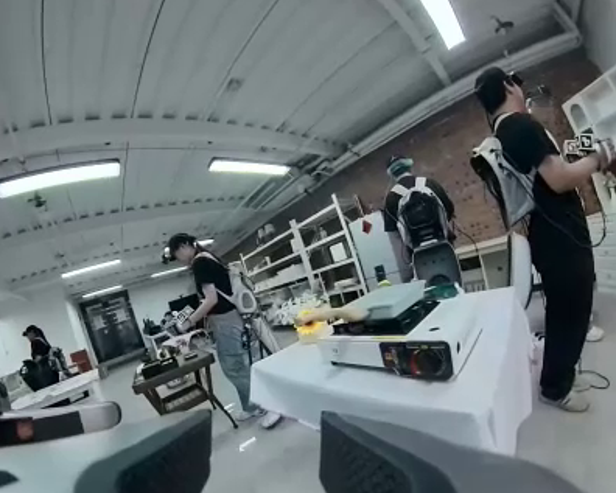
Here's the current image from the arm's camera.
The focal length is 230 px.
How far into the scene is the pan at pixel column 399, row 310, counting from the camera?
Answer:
The pan at pixel column 399, row 310 sits about 0.498 meters away.
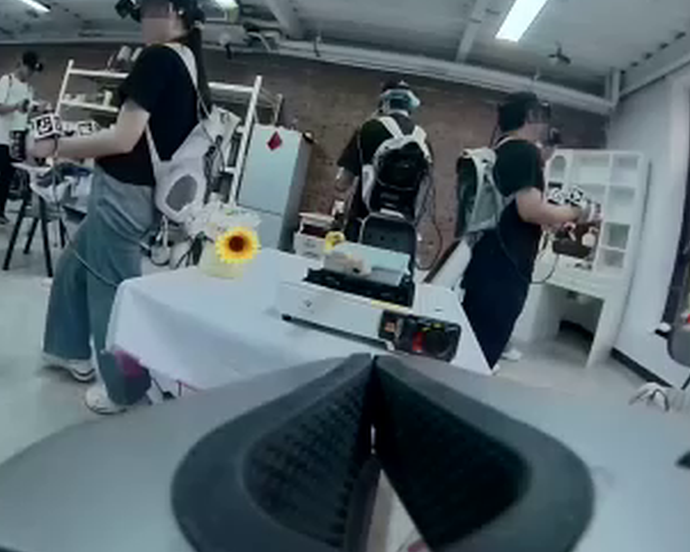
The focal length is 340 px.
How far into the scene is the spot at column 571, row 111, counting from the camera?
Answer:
The spot at column 571, row 111 sits about 3.225 meters away.
